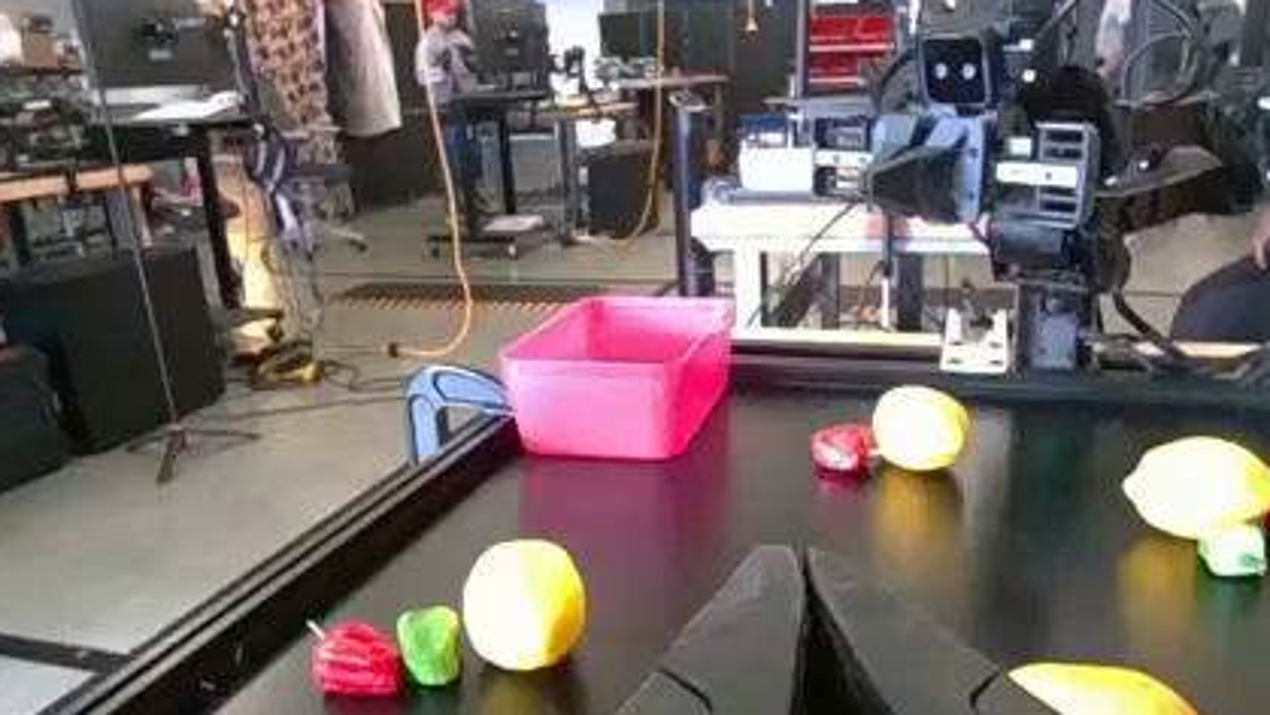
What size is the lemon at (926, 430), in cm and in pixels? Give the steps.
True size ≈ 5.7 cm
Edges: (874, 430), (968, 430)
Apparent size = 968 − 874 = 94 px
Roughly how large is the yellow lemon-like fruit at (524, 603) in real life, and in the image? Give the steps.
True size ≈ 5.5 cm
Edges: (524, 540), (524, 671)
Apparent size = 671 − 540 = 131 px
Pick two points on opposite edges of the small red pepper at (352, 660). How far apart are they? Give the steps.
True size ≈ 3.4 cm
Edges: (313, 660), (398, 660)
Apparent size = 398 − 313 = 85 px
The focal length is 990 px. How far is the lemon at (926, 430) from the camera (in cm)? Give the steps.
Distance from the camera = focal length × true size ÷ apparent size = 990 × 5.7 ÷ 94 = 60.0 cm
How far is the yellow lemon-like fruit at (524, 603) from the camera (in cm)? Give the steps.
Distance from the camera = focal length × true size ÷ apparent size = 990 × 5.5 ÷ 131 = 41.6 cm
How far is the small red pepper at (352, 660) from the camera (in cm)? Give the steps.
Distance from the camera = focal length × true size ÷ apparent size = 990 × 3.4 ÷ 85 = 39.6 cm
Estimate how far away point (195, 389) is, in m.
3.416
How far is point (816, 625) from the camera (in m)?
0.086
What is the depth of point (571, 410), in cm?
63.8
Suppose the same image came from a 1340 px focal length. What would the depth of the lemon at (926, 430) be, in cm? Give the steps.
Distance from the camera = focal length × true size ÷ apparent size = 1340 × 5.7 ÷ 94 = 81.3 cm
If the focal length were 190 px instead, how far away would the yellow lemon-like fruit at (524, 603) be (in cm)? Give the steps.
Distance from the camera = focal length × true size ÷ apparent size = 190 × 5.5 ÷ 131 = 8.0 cm
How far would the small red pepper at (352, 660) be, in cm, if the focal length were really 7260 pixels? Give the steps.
Distance from the camera = focal length × true size ÷ apparent size = 7260 × 3.4 ÷ 85 = 290.4 cm
